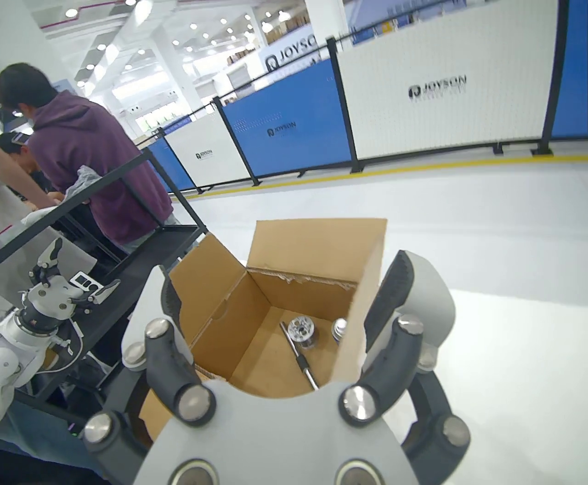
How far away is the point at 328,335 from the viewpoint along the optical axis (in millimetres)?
492

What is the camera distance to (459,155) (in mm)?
1874

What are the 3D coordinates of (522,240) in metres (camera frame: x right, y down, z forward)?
(1.296, -0.030, 1.115)

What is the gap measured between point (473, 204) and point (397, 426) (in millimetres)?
1641

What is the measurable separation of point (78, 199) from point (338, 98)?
204.2 cm

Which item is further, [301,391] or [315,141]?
[315,141]

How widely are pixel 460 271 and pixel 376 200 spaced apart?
0.89 meters

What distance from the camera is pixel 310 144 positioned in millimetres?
2305

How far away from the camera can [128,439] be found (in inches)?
2.35

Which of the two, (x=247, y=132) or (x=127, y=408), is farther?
(x=247, y=132)

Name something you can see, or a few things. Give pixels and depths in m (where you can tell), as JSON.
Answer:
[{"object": "silver cap", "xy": [340, 327]}, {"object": "brown cardboard box", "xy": [220, 302], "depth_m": 0.472}, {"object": "dark grip", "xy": [301, 360], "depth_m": 0.456}]

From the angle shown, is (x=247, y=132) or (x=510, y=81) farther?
(x=247, y=132)

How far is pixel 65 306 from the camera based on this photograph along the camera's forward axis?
1.207 ft

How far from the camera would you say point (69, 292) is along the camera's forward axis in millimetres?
374

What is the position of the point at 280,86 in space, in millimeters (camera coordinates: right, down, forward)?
(-50, -1492, 1992)

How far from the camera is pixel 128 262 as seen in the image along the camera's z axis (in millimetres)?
880

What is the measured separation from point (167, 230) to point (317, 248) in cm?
81.8

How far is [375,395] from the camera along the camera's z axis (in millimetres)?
60
